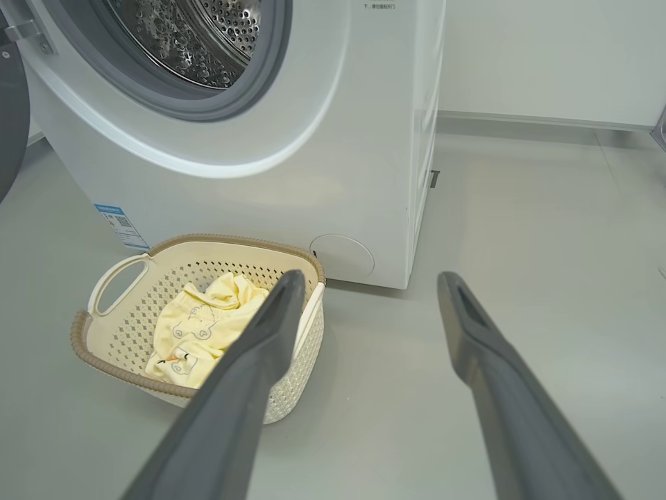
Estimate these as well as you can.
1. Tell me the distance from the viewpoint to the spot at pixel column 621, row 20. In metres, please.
0.673 metres
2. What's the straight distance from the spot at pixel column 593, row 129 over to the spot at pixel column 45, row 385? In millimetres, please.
1372 millimetres
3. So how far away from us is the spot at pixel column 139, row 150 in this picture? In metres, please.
0.505 metres
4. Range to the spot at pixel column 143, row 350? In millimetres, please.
501 millimetres
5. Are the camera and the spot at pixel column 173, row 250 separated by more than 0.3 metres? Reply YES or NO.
YES
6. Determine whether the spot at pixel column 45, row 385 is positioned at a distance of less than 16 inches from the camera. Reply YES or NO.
NO
